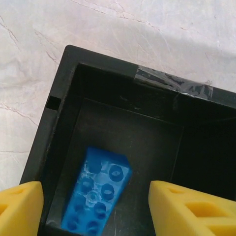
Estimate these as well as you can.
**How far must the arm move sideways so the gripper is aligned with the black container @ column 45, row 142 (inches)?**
1.0 in left.

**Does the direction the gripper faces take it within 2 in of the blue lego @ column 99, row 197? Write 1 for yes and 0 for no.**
1

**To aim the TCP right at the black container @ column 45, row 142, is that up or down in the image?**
The answer is up.

